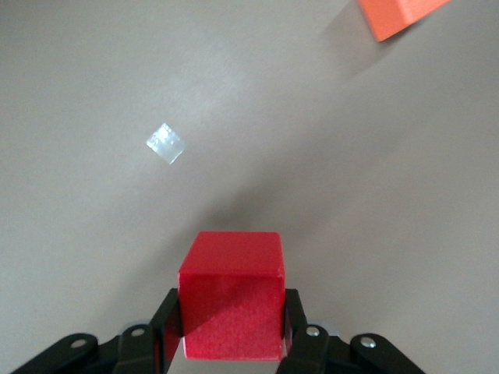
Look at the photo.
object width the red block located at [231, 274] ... 49 millimeters
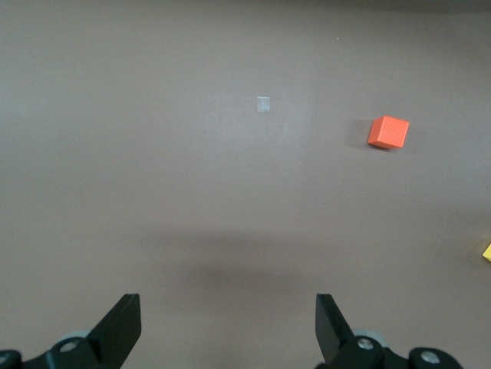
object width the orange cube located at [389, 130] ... 62 millimeters
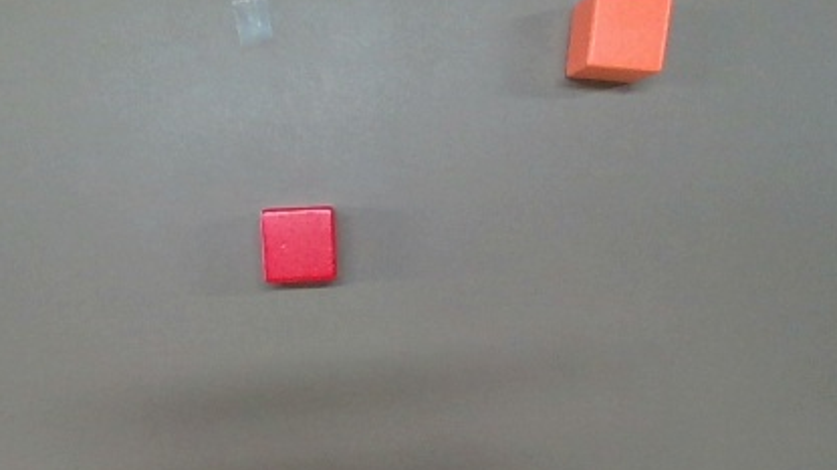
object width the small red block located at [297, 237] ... 49 millimeters
